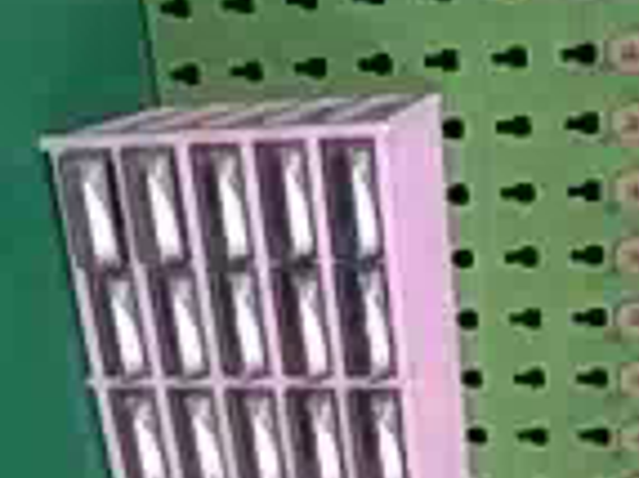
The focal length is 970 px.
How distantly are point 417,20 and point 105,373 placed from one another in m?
0.323

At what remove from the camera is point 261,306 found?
620mm

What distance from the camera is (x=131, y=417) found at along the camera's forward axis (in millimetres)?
675

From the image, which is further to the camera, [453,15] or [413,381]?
[453,15]

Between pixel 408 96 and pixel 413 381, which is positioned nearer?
pixel 413 381

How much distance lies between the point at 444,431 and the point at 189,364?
0.188m

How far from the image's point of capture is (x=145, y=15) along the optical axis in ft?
2.487

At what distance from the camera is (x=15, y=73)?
620 mm

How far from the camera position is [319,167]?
0.577 m

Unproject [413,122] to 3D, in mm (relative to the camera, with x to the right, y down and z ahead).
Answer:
(63, -76, 633)

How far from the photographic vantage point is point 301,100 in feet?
2.382

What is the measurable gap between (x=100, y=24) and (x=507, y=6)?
28.0cm

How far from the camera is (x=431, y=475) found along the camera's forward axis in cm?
65.4

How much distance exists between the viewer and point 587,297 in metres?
0.706

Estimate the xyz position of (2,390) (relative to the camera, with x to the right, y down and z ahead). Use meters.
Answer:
(-0.178, 0.088, 0.601)

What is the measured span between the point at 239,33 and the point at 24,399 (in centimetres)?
29.9

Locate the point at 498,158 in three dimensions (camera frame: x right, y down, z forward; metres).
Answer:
(0.132, -0.059, 0.700)

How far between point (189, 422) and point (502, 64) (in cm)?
32.7

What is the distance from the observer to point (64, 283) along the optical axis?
658 mm

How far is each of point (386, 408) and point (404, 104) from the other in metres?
0.200
